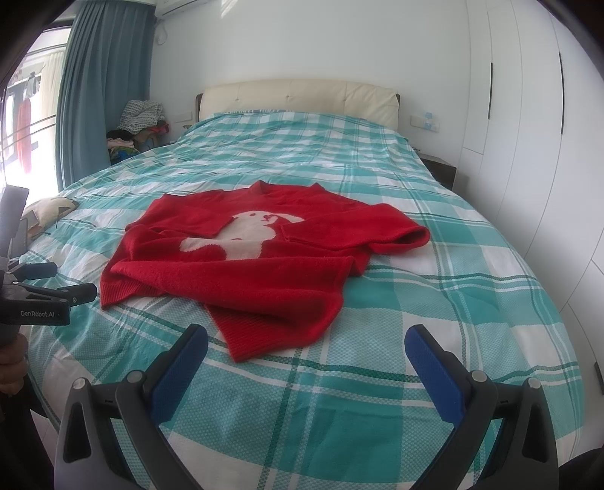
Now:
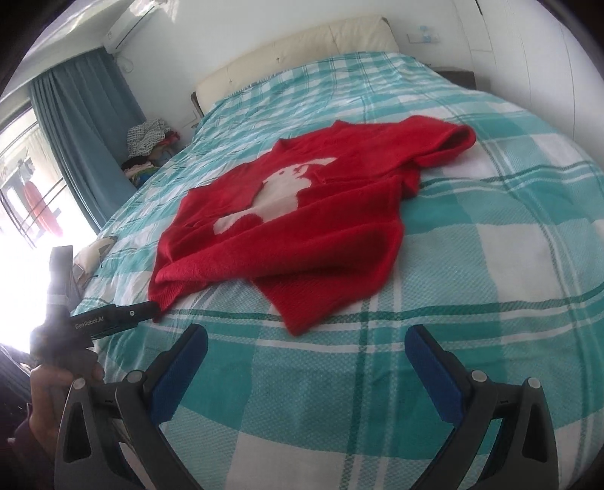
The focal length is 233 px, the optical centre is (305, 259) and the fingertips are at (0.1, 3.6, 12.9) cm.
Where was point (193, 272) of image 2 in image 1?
[155, 279]
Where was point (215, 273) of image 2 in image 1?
[176, 288]
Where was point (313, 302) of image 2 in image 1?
[256, 339]
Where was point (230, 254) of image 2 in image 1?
[195, 278]
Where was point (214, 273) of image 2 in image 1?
[175, 288]
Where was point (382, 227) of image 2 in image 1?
[326, 296]
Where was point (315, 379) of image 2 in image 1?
[247, 400]
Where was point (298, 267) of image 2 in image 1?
[250, 308]
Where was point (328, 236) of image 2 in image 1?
[282, 291]
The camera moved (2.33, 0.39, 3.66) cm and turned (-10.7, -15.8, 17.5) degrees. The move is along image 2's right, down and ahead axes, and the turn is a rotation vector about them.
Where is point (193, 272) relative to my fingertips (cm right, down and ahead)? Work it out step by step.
In image 1: (155, 279)
Lens distortion: too large to triangulate
Estimated depth ~ 23.7 cm
Right of the camera ~ -12.5 cm
Down from the camera ~ 1.4 cm
From the fingertips = (right, down, depth) - fingertips = (-12.5, 1.4, 23.7) - (0.1, 3.6, 12.9) = (-12.6, -2.2, 10.8) cm
Between the fingers? no
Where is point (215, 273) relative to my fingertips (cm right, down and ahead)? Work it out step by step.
In image 1: (176, 288)
Lens distortion: too large to triangulate
Estimated depth ~ 22.0 cm
Right of the camera ~ -9.0 cm
Down from the camera ~ 1.4 cm
From the fingertips = (right, down, depth) - fingertips = (-9.0, 1.4, 22.0) - (0.1, 3.6, 12.9) = (-9.1, -2.2, 9.1) cm
Between the fingers? no
